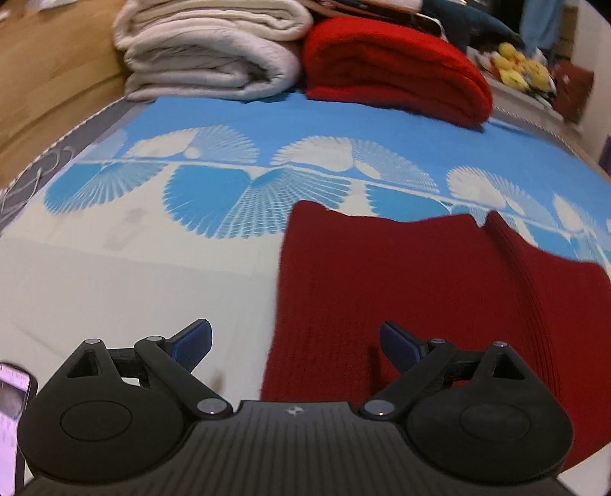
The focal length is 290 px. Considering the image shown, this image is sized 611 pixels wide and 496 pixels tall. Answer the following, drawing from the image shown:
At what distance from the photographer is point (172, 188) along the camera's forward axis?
39.0cm

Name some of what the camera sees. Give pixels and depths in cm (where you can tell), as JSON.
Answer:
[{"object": "single phone", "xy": [13, 404]}, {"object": "bedsheet", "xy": [133, 275], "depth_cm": 27.8}]

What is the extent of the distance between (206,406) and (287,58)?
0.788 meters

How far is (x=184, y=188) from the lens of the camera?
39.0 centimetres

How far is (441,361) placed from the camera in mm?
79

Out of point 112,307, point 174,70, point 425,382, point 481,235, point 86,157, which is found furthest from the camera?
point 174,70

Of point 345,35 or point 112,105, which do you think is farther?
point 112,105

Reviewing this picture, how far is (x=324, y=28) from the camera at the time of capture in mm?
588

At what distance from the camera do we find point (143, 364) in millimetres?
79

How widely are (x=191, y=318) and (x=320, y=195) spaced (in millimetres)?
238

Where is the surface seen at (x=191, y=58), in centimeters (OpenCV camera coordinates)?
(-30.0, -55.6, 62.2)

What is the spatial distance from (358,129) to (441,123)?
328 mm

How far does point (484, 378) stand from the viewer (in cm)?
6.6

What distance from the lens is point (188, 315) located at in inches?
9.88

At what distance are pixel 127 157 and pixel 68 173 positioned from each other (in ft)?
0.482

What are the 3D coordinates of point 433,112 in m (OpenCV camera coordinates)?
(0.397, -0.418, 0.690)

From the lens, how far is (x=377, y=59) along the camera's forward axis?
0.582 metres

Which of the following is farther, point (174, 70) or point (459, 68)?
point (174, 70)
